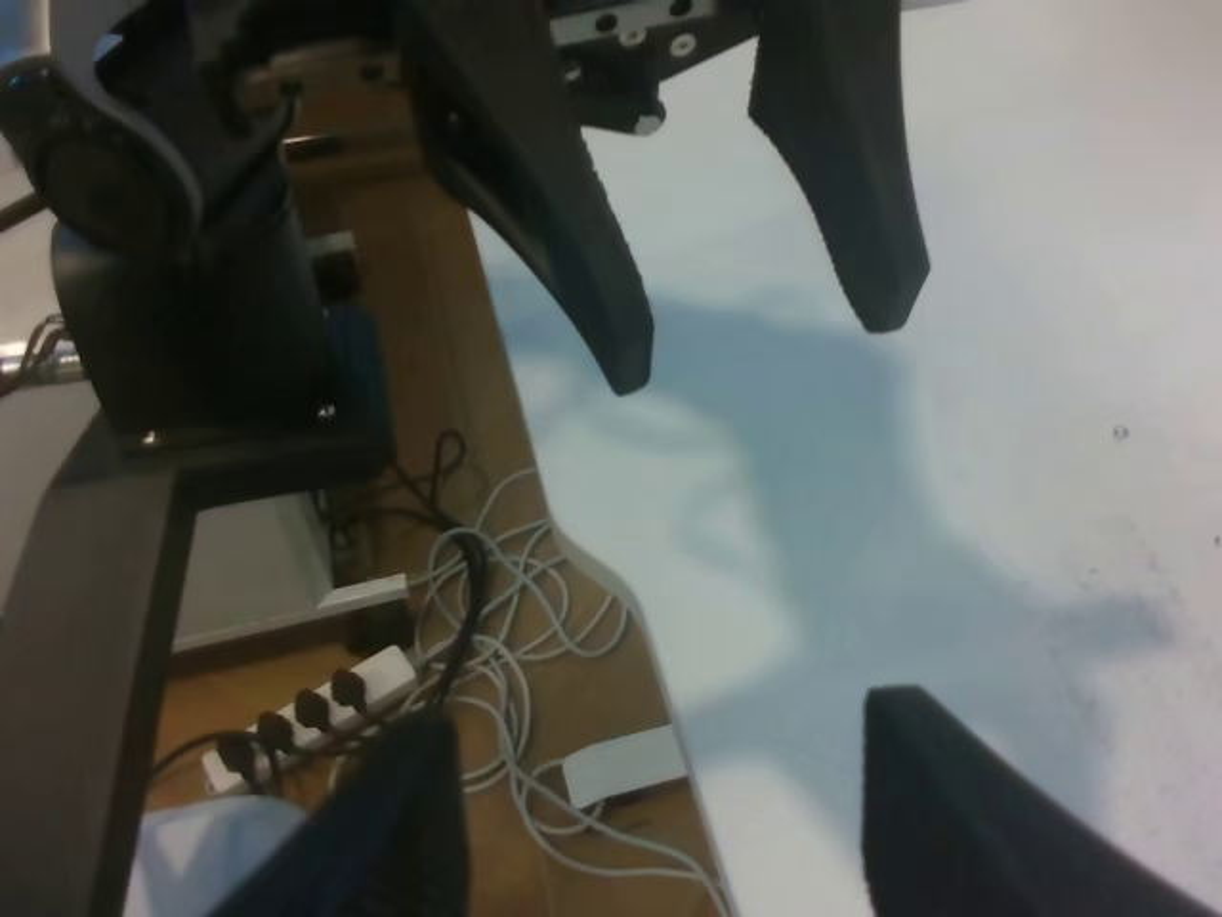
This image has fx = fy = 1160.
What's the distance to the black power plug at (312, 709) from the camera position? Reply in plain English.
Close to 52.3 inches.
